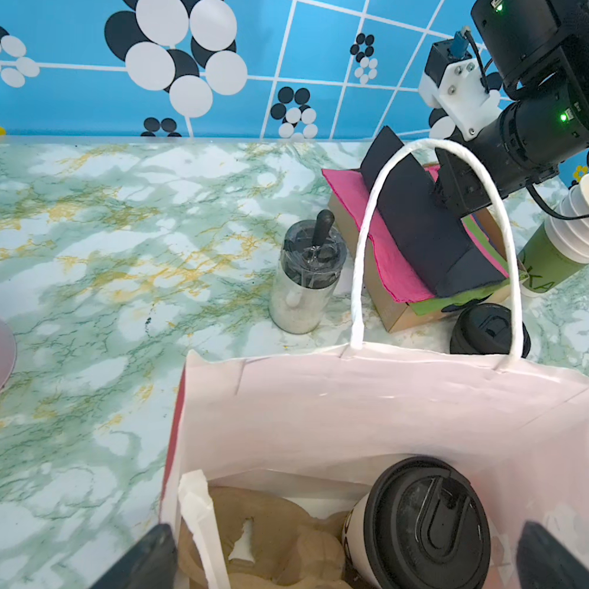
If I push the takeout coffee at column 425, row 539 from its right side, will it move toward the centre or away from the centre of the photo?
toward the centre
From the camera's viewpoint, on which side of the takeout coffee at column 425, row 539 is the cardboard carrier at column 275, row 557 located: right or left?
left
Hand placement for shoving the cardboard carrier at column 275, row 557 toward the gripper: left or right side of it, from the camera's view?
left
